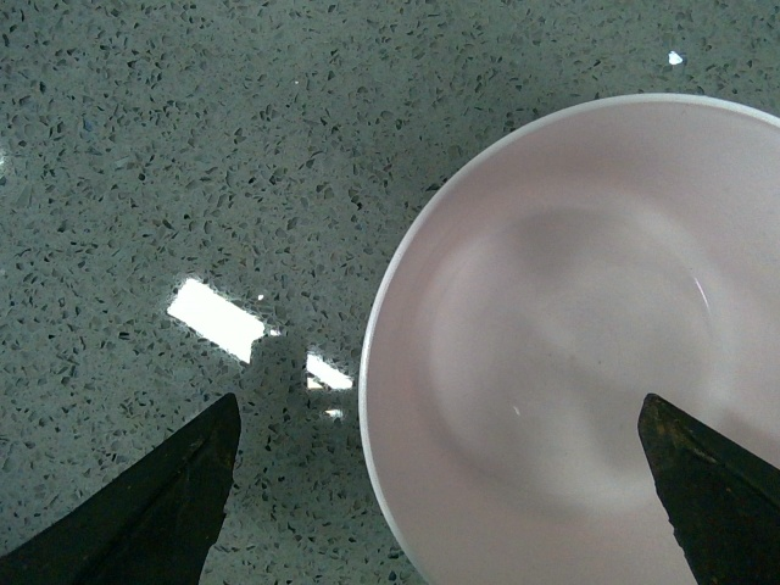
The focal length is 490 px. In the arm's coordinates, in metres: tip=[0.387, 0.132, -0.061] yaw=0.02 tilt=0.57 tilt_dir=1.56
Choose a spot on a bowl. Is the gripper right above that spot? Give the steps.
Bowl: at (561, 304)
Where the gripper would land: (416, 385)
Gap right in the image ≈ 0.040 m
Gap up in the image ≈ 0.023 m
Image right, in the arm's axes = (cos(yaw), sin(yaw)) = (cos(0.02), sin(0.02)) = (1.000, 0.020)
Image up, in the arm's axes = (-sin(yaw), cos(yaw)) = (-0.020, 1.000)
Move = gap right · image right + gap up · image up = 0.040 · (1.000, 0.020) + 0.023 · (-0.020, 1.000) = (0.040, 0.024) m
Target = tip + move = (0.387, 0.132) + (0.040, 0.024) = (0.427, 0.156) m
Length of the move = √(0.040² + 0.024²) = 0.047 m
Lined up (within 0.02 m)? 0.047 ≥ 0.02, so no
